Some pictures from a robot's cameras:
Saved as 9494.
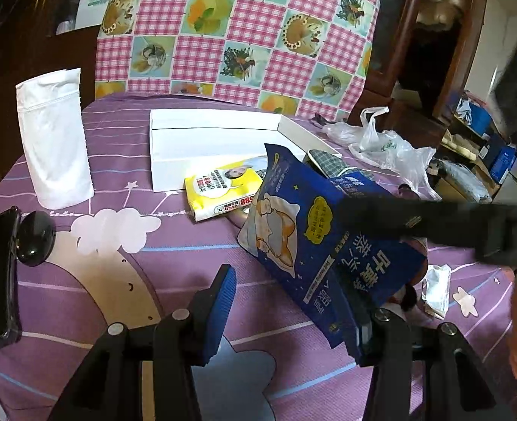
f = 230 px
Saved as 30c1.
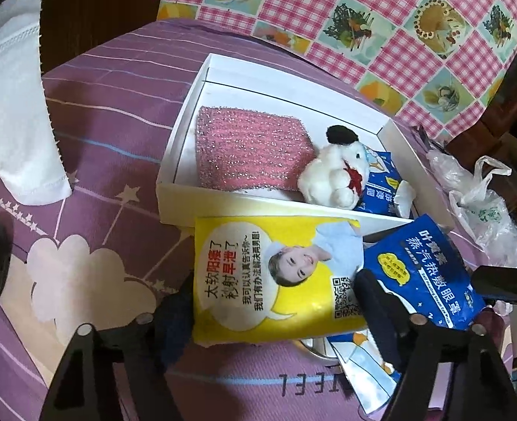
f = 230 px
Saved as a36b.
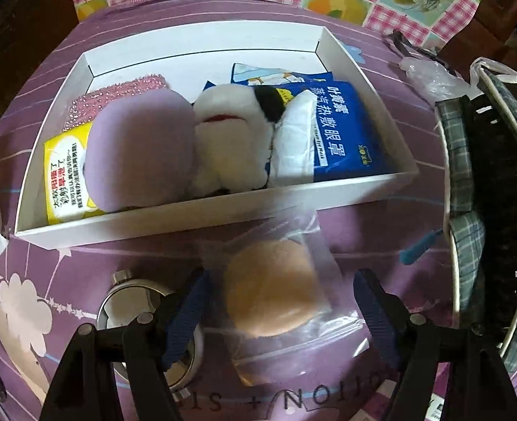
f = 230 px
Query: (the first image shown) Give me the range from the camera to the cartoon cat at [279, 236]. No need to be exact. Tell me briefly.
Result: The depth is 160 mm.
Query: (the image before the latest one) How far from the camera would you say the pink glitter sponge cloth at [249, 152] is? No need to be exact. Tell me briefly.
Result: About 168 mm from the camera.
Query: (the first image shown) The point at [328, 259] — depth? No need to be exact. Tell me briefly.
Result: About 127 mm.
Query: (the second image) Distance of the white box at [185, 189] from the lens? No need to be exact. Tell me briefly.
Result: I'd say 112 mm.
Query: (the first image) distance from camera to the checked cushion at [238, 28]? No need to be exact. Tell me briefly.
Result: Around 442 mm.
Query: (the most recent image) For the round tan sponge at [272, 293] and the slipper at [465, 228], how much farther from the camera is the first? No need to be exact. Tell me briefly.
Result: About 48 mm further away.
